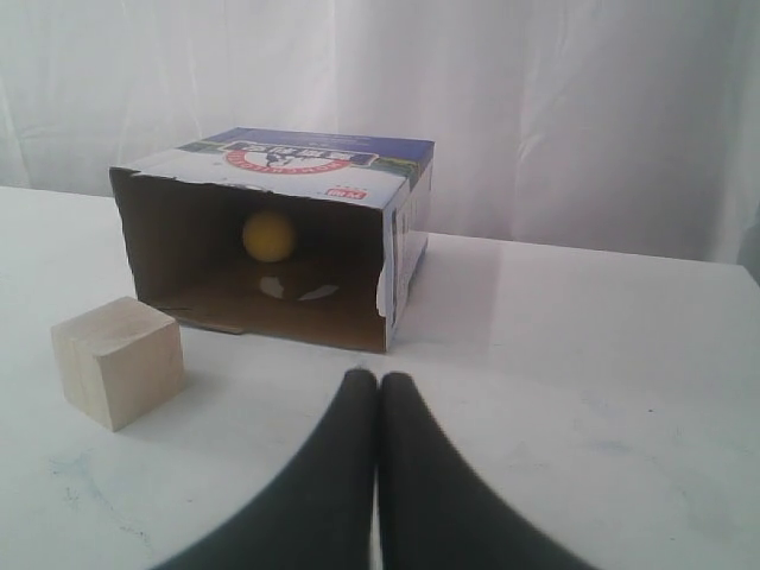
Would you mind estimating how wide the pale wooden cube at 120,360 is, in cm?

8.9 centimetres

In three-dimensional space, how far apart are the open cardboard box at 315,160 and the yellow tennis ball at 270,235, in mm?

132 millimetres

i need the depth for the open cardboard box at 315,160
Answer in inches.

22.0 inches

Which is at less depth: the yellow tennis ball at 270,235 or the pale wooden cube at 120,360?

The pale wooden cube

